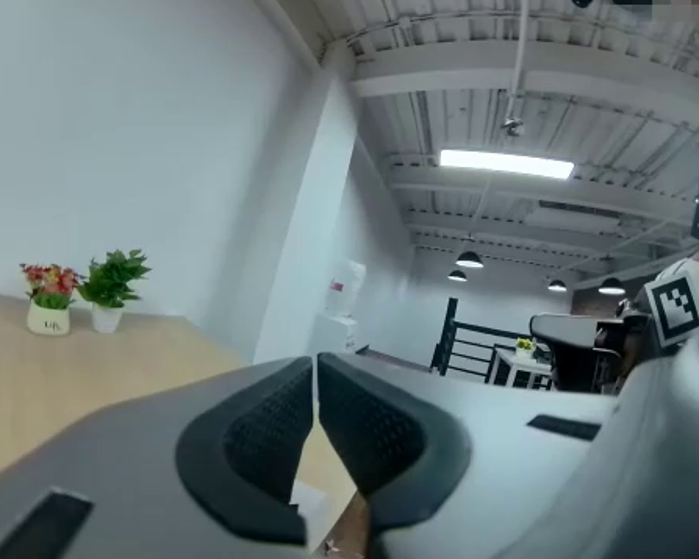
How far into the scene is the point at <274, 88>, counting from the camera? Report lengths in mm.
1543 millimeters
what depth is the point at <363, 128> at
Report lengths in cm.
304.6 centimeters
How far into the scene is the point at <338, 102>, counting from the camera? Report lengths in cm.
188.8 centimeters
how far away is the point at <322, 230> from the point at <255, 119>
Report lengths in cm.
111.1 centimeters
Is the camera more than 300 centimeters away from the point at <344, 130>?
Nope
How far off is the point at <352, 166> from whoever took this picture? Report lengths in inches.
127.8 inches
